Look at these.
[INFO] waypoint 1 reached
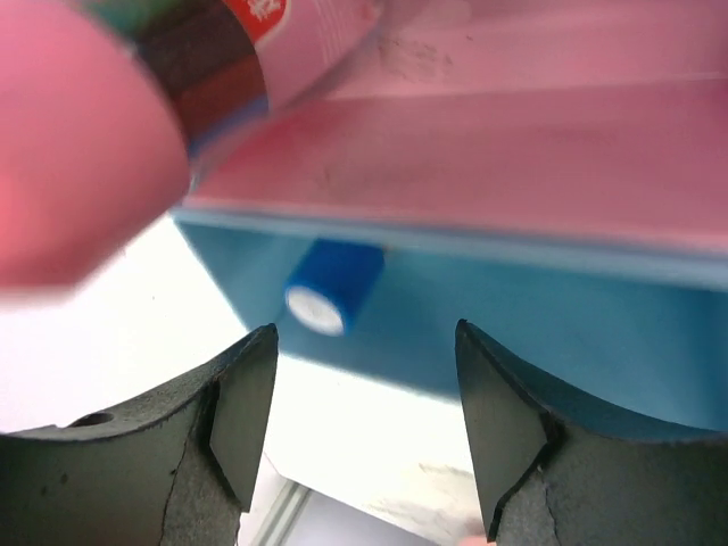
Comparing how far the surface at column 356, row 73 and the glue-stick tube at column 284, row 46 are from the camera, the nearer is the glue-stick tube at column 284, row 46.
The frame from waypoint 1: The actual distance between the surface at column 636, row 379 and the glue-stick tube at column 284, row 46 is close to 13.7 cm.
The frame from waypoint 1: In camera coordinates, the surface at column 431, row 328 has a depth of 17.2 cm.
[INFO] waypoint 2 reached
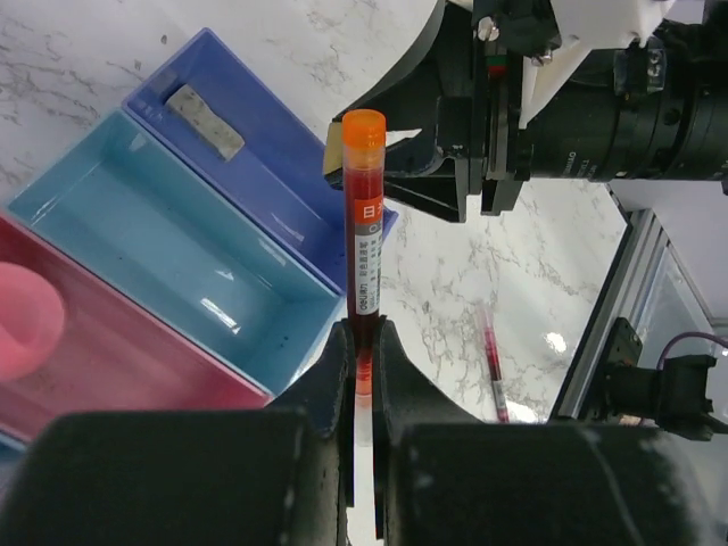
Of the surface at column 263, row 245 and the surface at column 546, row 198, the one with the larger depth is the surface at column 546, row 198.
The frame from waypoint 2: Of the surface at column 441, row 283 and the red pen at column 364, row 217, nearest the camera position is the red pen at column 364, row 217.
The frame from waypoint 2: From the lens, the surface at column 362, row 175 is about 9.8 cm away.
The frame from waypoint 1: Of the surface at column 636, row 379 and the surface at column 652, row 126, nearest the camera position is the surface at column 652, row 126.
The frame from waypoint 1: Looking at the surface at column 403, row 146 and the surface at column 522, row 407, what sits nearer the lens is the surface at column 522, row 407.
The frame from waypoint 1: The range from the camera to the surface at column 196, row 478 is 7.9 cm.
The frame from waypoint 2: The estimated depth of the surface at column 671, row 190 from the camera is 66.7 cm.
